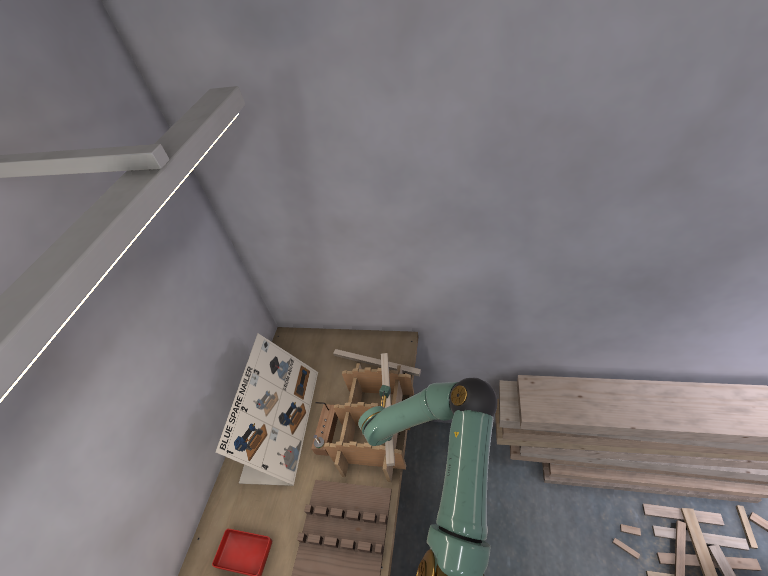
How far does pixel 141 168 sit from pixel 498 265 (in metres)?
1.075

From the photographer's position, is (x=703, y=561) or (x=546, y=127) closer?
(x=546, y=127)

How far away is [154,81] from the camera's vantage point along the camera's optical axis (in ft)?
3.561

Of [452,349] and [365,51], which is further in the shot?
[452,349]

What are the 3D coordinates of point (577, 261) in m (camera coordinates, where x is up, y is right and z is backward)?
(0.083, 0.606, -1.312)

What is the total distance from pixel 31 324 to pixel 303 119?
2.807 feet

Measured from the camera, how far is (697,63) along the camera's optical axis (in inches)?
34.39

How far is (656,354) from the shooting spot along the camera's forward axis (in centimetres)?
158.6

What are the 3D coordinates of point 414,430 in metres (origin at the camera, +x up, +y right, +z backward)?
(-0.774, 0.166, -2.278)

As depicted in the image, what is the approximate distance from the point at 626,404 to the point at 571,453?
345 millimetres

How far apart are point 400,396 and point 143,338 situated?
2.704ft

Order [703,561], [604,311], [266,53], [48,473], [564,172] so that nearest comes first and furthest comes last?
[48,473] < [266,53] < [564,172] < [604,311] < [703,561]

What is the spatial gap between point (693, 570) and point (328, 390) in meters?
1.656

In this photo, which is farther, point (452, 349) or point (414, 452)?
point (414, 452)

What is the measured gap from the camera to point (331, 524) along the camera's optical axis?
1254mm

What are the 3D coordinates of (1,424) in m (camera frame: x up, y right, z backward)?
(-0.250, -0.701, -0.768)

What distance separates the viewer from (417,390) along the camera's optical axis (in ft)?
6.783

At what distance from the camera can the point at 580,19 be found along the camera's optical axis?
848mm

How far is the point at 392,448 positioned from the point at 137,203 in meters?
0.905

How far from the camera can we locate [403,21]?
2.949ft

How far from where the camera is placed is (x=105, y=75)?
0.974 metres

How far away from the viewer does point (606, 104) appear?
0.960 m

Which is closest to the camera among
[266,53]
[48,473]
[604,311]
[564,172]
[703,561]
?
[48,473]
